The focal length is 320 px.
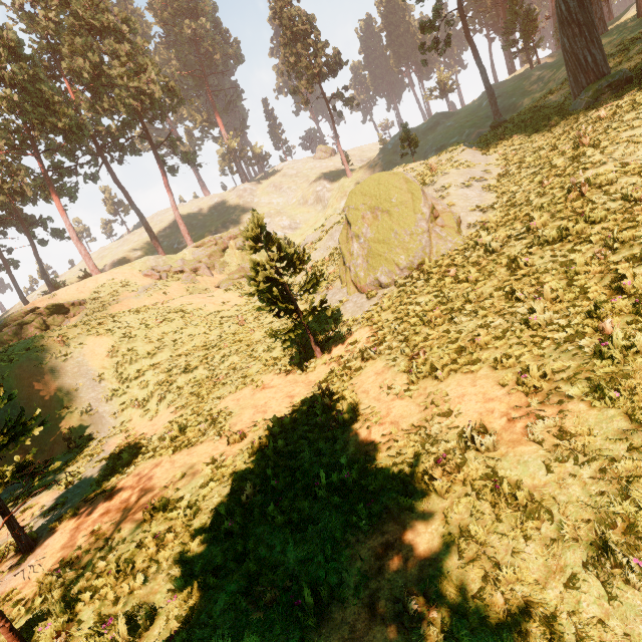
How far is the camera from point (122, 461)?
37.7 feet

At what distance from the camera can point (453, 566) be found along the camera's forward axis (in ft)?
13.5

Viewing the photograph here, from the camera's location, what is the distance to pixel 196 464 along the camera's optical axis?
9266mm

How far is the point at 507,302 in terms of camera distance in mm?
8930

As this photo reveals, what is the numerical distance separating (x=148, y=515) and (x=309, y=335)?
7.82 metres

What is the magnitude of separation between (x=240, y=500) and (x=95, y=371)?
15.4m

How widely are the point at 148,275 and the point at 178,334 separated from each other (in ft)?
56.9

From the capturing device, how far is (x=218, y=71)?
73312 mm

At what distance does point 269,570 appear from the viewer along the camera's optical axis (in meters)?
5.27

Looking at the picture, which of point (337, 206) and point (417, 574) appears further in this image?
point (337, 206)

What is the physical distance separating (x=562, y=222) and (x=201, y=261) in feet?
115

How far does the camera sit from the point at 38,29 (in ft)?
124

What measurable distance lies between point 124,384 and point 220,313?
682 cm

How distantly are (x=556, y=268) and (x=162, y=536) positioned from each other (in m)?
11.5

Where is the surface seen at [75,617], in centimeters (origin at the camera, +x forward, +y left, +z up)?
(564, 431, -521)

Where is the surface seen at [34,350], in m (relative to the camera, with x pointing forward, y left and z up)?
(18.17, 16.21, -1.68)

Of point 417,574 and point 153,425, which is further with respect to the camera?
point 153,425

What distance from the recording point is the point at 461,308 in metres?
9.79

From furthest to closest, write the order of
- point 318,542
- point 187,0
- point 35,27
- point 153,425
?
point 187,0
point 35,27
point 153,425
point 318,542

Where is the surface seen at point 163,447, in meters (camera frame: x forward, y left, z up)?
(11.41, 5.61, -4.51)

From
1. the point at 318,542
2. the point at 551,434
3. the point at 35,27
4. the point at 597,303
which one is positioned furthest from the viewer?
the point at 35,27

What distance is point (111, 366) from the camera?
1806 cm

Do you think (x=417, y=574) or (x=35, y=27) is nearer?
(x=417, y=574)
